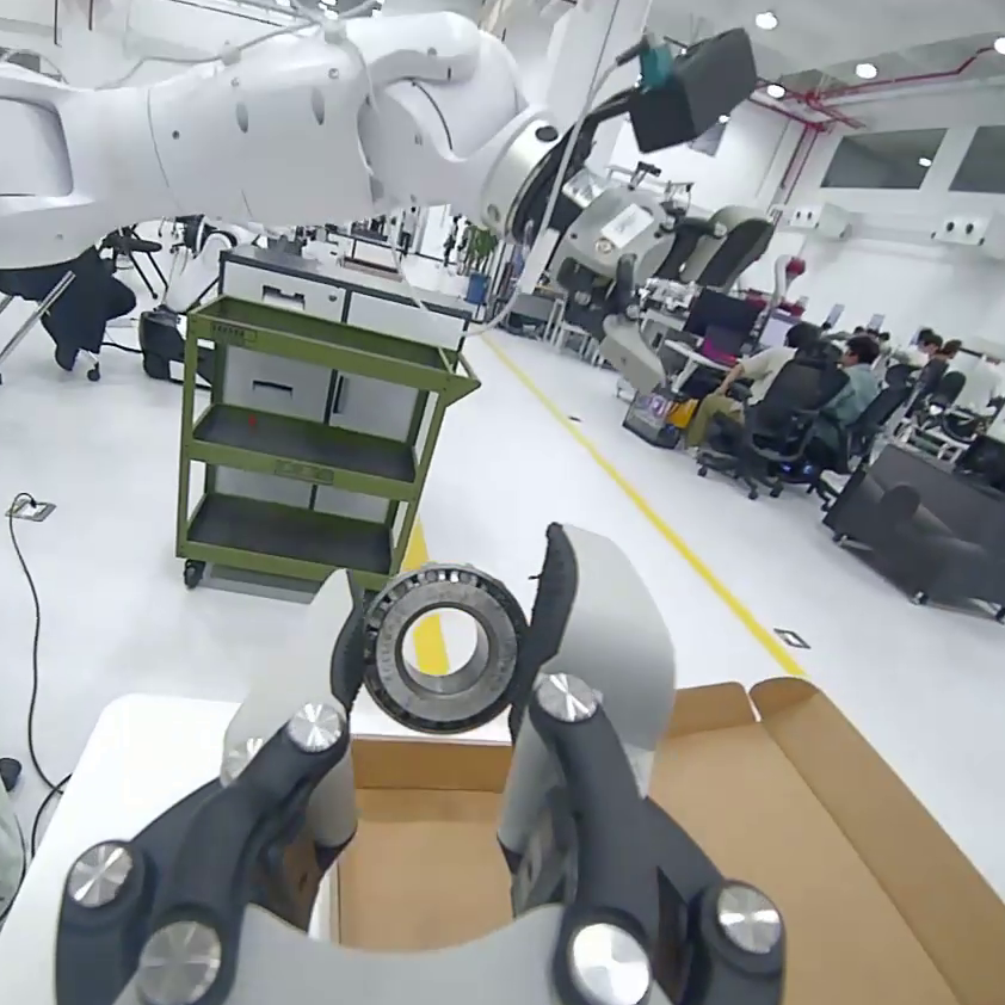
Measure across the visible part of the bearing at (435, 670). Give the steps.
Actual span ≈ 3.5 cm
Edges: (421, 732), (460, 567)
Span in the image = √((460 − 421)² + (732 − 567)²) = 170 px
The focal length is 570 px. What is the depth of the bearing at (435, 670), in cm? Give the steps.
Depth = focal length × actual span ÷ span in the image = 570 × 3.5 ÷ 170 = 11.7 cm
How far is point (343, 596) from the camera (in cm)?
11.7
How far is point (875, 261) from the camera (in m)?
5.452
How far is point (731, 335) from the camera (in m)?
3.982
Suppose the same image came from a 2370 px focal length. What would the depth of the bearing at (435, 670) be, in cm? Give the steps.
Depth = focal length × actual span ÷ span in the image = 2370 × 3.5 ÷ 170 = 48.8 cm
